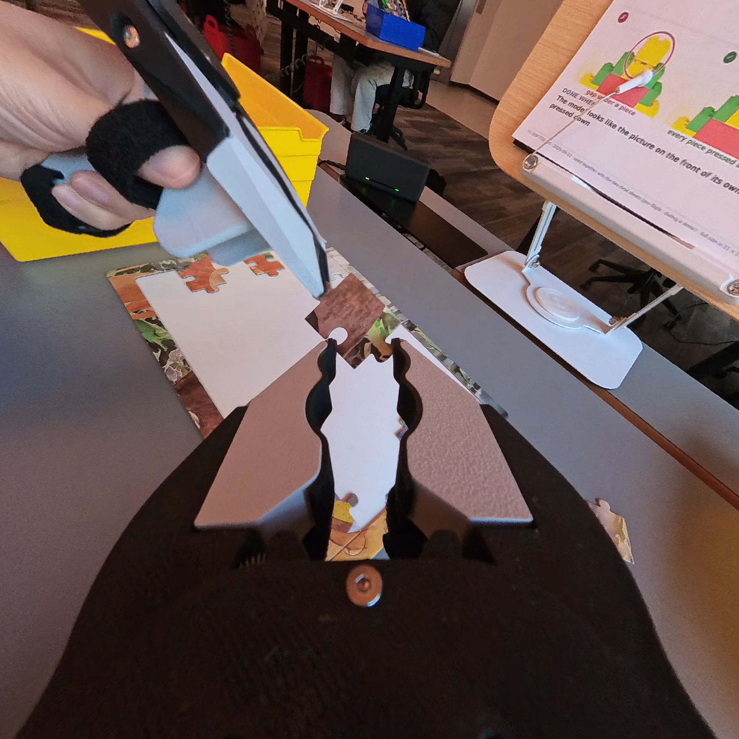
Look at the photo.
* **nearer of the spot at (67, 559) and the spot at (414, 388):** The spot at (414, 388)
* **nearer of the spot at (460, 134) and the spot at (542, 105):** The spot at (542, 105)
* **nearer of the spot at (374, 460) and the spot at (356, 339):** The spot at (356, 339)
* **depth to the spot at (428, 104):** 4.49 m
